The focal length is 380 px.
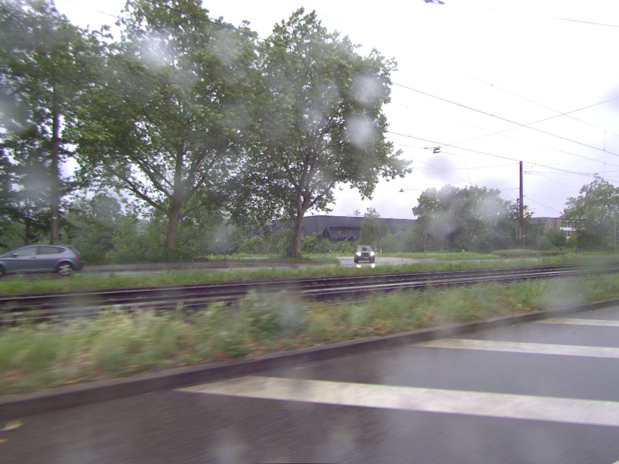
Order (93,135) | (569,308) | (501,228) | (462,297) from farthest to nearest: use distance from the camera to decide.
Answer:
1. (501,228)
2. (93,135)
3. (569,308)
4. (462,297)

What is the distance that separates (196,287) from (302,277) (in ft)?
13.8

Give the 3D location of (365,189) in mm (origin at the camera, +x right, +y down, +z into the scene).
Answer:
(5973, -4383, 40946)

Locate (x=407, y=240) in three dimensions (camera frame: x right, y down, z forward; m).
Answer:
(17.50, 1.44, 68.77)

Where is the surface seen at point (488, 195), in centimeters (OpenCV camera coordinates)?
(3111, -607, 6745)

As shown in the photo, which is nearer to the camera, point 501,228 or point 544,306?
point 544,306

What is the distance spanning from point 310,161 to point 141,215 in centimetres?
1564

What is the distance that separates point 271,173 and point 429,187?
44765 millimetres

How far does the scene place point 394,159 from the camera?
29.0m

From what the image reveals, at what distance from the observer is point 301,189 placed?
33491mm

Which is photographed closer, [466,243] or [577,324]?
[577,324]

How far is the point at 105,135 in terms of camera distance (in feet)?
62.6

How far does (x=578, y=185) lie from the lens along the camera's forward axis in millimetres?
75152

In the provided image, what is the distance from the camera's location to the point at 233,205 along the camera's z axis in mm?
32913

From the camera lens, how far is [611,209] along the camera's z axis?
234 ft

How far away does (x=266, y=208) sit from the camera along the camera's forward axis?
1457 inches

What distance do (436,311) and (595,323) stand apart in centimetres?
306

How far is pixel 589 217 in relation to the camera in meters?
71.8

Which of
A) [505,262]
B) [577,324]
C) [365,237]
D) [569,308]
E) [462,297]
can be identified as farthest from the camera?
[365,237]

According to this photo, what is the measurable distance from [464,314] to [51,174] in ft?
84.0

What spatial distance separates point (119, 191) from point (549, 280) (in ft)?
108

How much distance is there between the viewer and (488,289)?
316 inches

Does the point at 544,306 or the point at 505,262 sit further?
the point at 505,262
